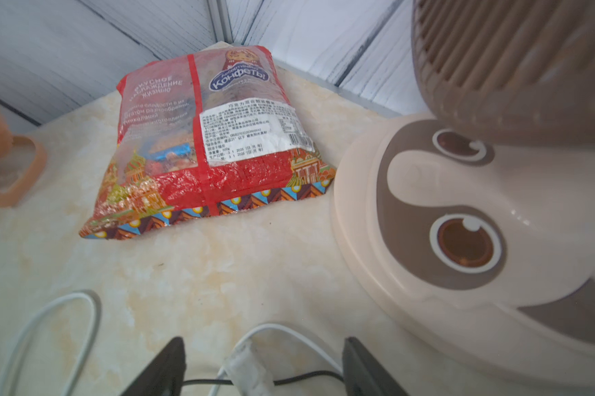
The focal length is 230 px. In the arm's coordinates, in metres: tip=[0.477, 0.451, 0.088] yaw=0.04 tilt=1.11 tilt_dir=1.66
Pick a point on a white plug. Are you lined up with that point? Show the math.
White plug: pixel (250, 372)
Where the gripper would land if lowered straight down: (278, 357)
Gap right in the image ≈ -0.017 m
Gap up in the image ≈ -0.007 m
Image right, in the arm's axes = (cos(yaw), sin(yaw)) = (cos(0.04), sin(0.04)) = (0.999, 0.040)
Image up, in the arm's axes = (-sin(yaw), cos(yaw)) = (-0.040, 0.999)
Move = gap right · image right + gap up · image up = -0.017 · (0.999, 0.040) + (-0.007) · (-0.040, 0.999) = (-0.017, -0.008) m
New position = tip + move = (0.477, 0.451) + (-0.017, -0.008) = (0.460, 0.443) m
Length of the move = √((-0.017)² + (-0.008)²) = 0.019 m
Lined up (within 0.02 m)? 0.019 < 0.02, so yes
